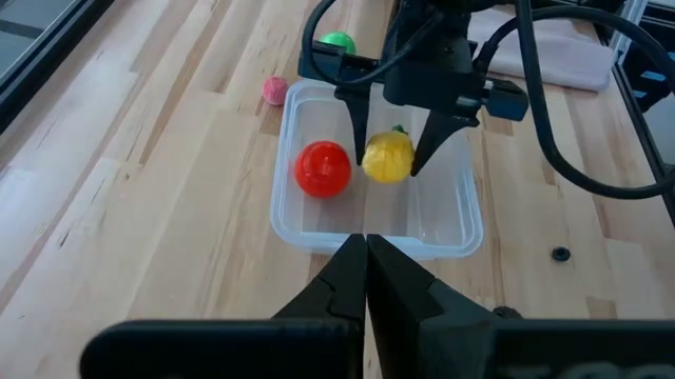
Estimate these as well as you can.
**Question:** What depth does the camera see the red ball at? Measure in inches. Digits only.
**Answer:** 12.9

